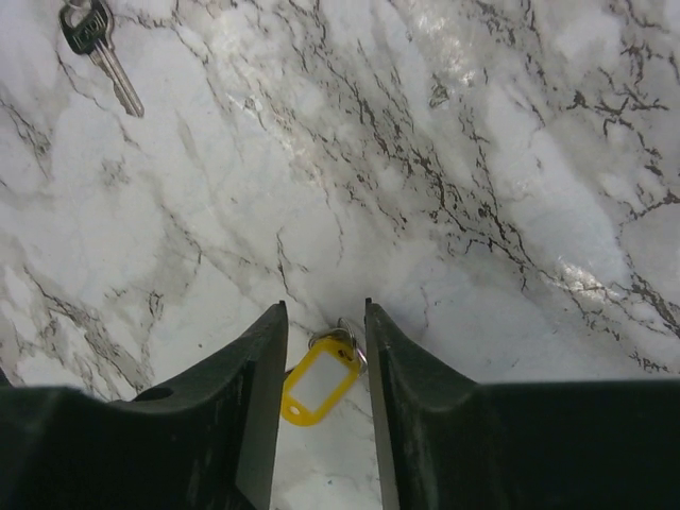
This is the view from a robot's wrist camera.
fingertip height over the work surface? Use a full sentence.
The tool tip's height over the work surface is 1.9 centimetres.
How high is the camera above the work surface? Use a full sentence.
The lens's height over the work surface is 15.1 centimetres.
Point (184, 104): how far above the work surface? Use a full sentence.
Relative to the work surface, the height of point (184, 104) is 0.0 centimetres.
